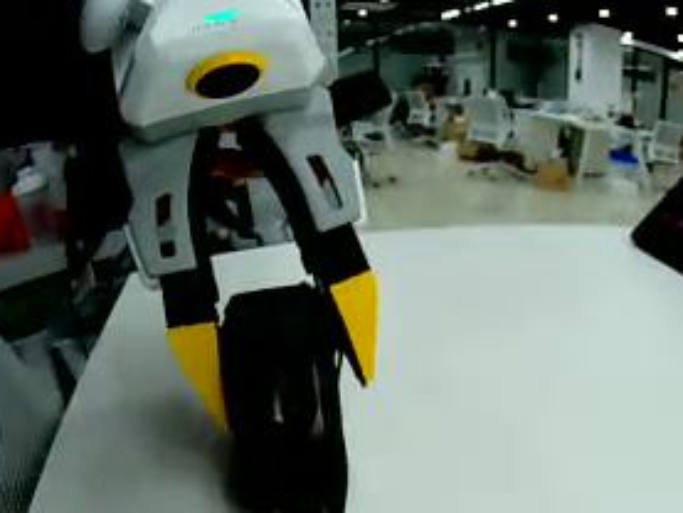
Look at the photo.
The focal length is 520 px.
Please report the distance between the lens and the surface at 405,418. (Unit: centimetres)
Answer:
It's 26.7 cm away.
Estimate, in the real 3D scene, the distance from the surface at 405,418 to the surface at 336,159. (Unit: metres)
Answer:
I get 0.141 m.
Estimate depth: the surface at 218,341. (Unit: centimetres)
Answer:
Its depth is about 20.3 cm.
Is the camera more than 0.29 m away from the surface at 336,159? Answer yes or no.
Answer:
no
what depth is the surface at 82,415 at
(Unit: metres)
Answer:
Its depth is about 0.291 m.
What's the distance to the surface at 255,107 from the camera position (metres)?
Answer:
Roughly 0.203 m.
